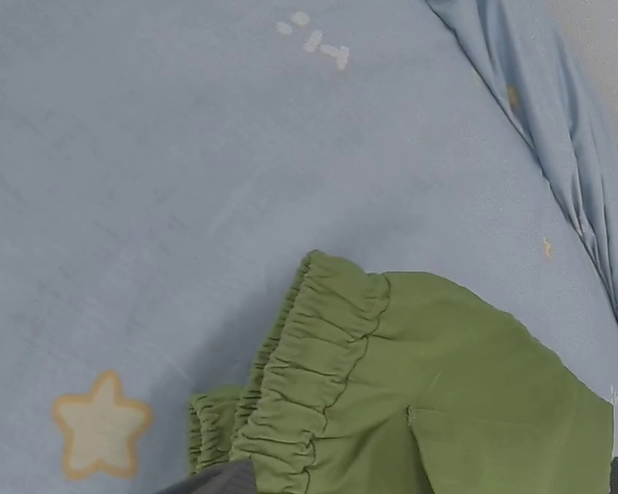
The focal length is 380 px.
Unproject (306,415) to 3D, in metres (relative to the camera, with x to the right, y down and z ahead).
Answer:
(-0.002, 0.052, 0.113)

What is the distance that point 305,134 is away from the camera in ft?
0.685

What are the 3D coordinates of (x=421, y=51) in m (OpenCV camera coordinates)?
(0.092, -0.179, 0.313)

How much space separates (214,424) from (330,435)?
40 millimetres

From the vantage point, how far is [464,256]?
269mm

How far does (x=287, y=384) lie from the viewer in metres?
0.113

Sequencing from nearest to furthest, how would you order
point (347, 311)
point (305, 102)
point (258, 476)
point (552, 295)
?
1. point (258, 476)
2. point (347, 311)
3. point (305, 102)
4. point (552, 295)

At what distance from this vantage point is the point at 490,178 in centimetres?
32.9

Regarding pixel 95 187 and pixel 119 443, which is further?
pixel 95 187

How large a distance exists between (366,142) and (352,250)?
0.076 metres

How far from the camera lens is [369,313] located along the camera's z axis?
0.422 ft

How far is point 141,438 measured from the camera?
0.411 ft

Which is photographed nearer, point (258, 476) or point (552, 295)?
point (258, 476)

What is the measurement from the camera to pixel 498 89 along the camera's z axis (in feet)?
1.263

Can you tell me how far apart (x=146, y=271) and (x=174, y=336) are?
26 millimetres

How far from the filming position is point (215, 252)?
0.533 ft

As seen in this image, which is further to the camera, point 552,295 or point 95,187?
point 552,295

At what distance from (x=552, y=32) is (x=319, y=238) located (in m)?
0.437

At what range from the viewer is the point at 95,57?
153mm

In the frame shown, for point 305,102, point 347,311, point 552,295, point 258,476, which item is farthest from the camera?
point 552,295

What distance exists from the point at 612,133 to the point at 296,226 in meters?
0.515

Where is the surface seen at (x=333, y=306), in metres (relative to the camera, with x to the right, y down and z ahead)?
(0.008, 0.019, 0.124)

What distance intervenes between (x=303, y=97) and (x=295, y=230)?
0.270 ft
